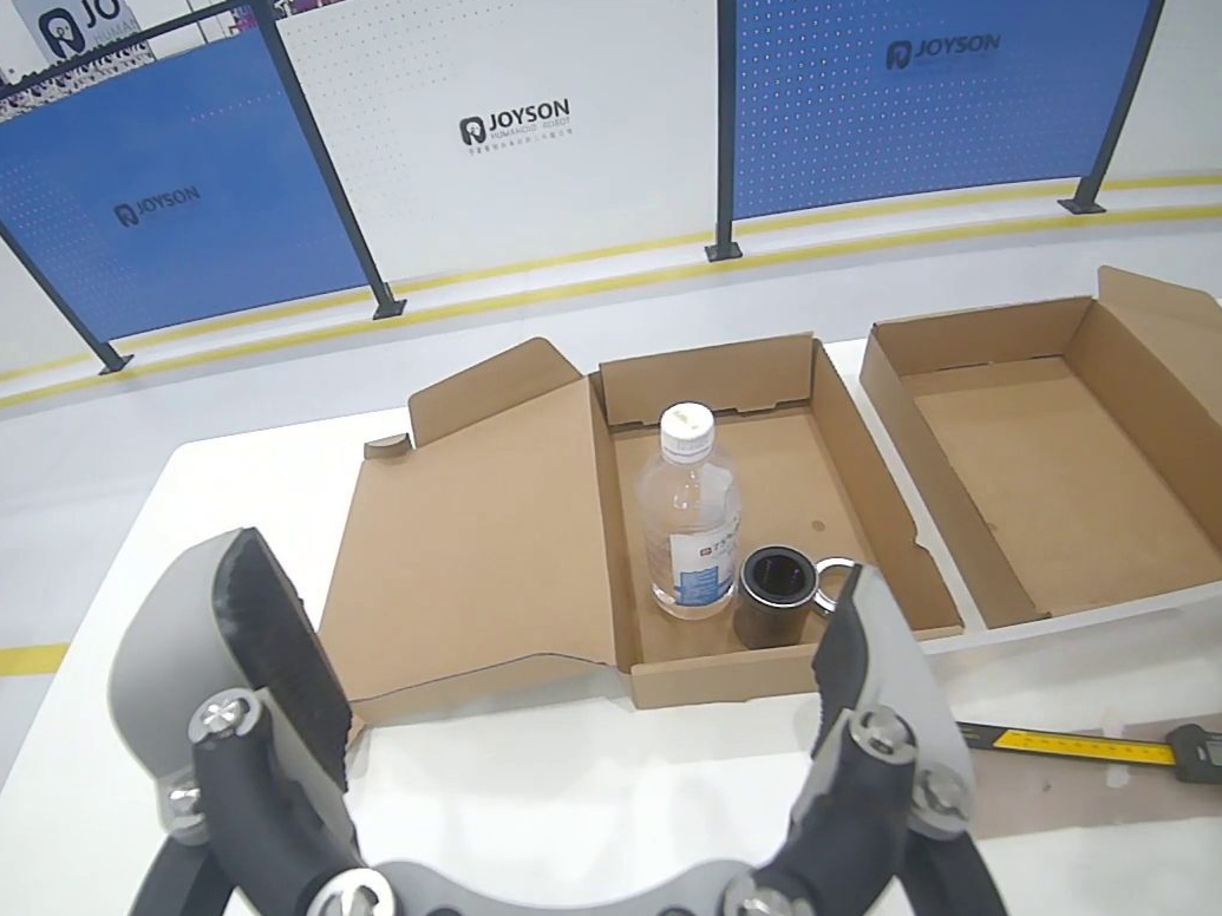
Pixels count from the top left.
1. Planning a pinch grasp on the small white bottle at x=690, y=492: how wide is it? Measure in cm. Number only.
6.0
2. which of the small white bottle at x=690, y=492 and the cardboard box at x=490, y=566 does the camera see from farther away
cardboard box
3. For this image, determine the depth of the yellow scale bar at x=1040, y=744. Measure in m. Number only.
0.341
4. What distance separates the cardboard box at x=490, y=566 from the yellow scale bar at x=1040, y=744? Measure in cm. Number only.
39.4
